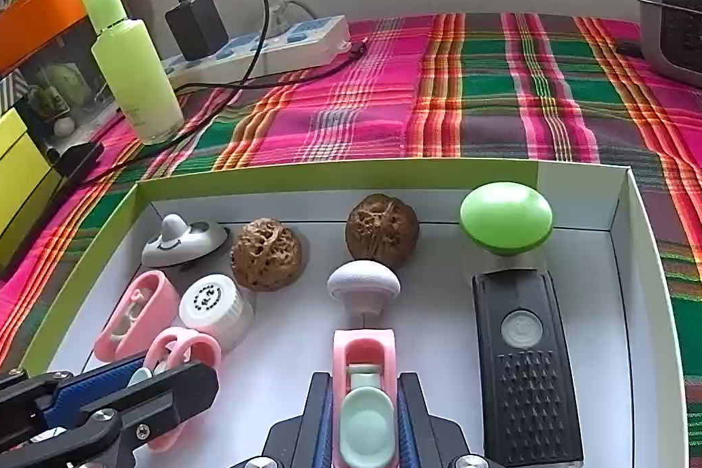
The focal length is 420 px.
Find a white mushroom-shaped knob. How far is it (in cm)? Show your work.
Pixel: (363, 285)
Edge pixels: (342, 265), (386, 309)
Size in the image = √((386 − 342)² + (309 − 265)²) = 62 px
Real size ≈ 2.2 cm
Depth = focal length × real size / size in the image = 420 × 2.2 / 62 = 14.9 cm
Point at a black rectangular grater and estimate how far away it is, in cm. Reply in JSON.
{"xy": [526, 363], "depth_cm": 11.0}
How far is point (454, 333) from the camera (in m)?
0.15
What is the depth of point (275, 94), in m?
0.31
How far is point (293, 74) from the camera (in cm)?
33.4
